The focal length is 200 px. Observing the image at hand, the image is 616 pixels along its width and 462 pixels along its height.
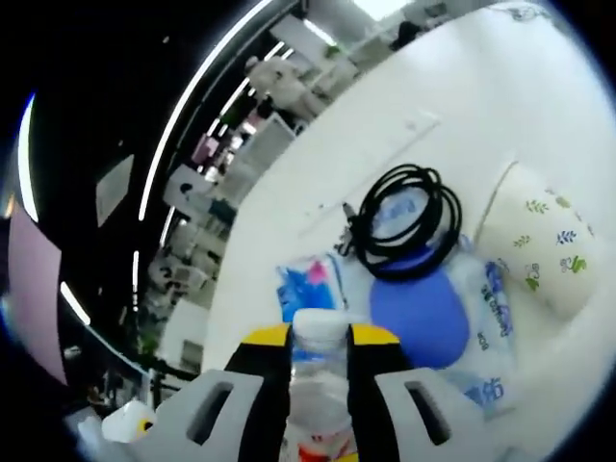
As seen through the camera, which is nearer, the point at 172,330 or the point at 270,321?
the point at 270,321

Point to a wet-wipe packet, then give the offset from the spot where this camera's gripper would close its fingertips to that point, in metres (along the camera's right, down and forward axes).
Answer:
(480, 326), offset (0.094, 0.004, -0.037)

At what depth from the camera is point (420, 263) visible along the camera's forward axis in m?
0.144

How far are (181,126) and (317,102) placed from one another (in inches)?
152.85

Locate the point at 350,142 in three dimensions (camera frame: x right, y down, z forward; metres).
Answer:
(0.066, -0.184, 0.377)

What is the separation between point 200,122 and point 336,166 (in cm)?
546.8

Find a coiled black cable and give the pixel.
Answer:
(404, 217)

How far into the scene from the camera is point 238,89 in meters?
3.887

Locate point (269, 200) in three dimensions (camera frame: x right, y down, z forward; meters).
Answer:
(-0.147, -0.102, 0.599)

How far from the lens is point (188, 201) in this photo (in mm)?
2894

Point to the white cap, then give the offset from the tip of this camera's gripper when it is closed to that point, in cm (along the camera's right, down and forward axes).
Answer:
(320, 328), offset (-1.0, -0.4, -2.5)

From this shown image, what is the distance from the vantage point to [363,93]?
493 millimetres

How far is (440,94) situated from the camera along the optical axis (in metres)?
0.232

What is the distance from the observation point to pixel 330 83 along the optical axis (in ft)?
6.886

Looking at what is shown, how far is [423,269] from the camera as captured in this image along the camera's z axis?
0.458ft

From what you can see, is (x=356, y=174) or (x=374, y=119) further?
(x=374, y=119)

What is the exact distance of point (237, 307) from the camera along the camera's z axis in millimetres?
404

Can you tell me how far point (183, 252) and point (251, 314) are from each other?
5.153 meters

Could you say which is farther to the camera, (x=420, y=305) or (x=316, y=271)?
(x=316, y=271)

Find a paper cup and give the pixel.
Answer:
(545, 244)
